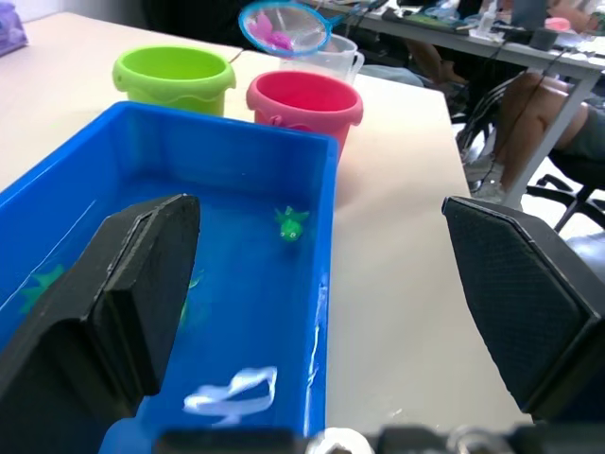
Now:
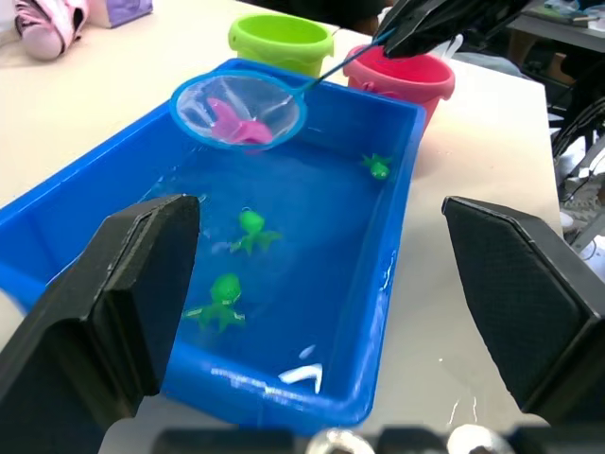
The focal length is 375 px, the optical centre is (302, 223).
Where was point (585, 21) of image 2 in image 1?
[466, 29]
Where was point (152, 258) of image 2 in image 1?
on the gripper
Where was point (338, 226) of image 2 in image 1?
[262, 281]
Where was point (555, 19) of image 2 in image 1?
[441, 29]
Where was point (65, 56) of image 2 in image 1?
out of view
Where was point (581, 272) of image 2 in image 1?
on the gripper
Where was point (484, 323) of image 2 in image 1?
on the gripper
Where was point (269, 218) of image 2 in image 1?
hidden
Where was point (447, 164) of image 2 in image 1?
[367, 186]
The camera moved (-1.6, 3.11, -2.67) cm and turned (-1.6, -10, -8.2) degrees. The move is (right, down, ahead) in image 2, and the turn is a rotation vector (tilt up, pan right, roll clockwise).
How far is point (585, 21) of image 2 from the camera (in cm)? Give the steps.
In image 1: (466, 29)
Lens distortion: small
Without the rotation = (466, 29) rotated by (1.6, 10, 8.2) degrees = (586, 27)
Shift in y = 27 - 21 = 6 px, too small to triangulate
Depth ~ 101.1 cm
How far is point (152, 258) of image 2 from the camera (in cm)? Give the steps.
In image 1: it moves with the camera, so can't triangulate
Depth ~ 6.5 cm
